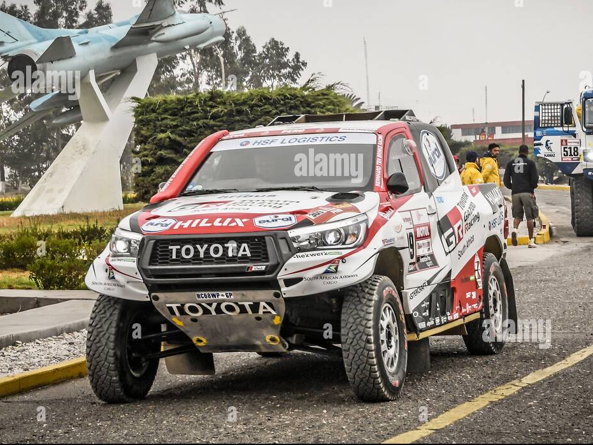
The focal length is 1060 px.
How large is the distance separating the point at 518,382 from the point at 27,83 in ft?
103

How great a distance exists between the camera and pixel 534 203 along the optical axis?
71.2 feet

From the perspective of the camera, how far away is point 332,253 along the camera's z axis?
7.18 m

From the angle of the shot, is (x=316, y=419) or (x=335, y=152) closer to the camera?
(x=316, y=419)

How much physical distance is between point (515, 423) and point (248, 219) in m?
2.20

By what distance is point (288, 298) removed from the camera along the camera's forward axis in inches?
285

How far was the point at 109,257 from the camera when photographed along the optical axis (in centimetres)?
763

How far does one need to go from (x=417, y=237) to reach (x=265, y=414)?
191 cm

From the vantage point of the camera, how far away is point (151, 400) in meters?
8.17

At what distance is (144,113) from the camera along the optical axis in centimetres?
3371

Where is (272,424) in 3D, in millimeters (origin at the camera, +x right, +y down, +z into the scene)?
(-157, 1314, 6969)

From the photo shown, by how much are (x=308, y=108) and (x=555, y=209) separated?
10238 millimetres

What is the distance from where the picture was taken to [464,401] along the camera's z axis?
7.50 metres

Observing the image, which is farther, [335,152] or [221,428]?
[335,152]

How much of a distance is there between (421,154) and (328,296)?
2.21m

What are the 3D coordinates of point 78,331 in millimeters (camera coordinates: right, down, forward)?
(-2331, 1165, 11453)

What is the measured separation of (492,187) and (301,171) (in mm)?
2883

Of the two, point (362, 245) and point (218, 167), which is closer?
point (362, 245)

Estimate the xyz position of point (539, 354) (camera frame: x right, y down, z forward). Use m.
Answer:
(2.17, 1.17, 9.46)

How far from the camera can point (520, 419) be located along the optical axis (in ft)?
22.4

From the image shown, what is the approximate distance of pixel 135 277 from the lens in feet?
24.4
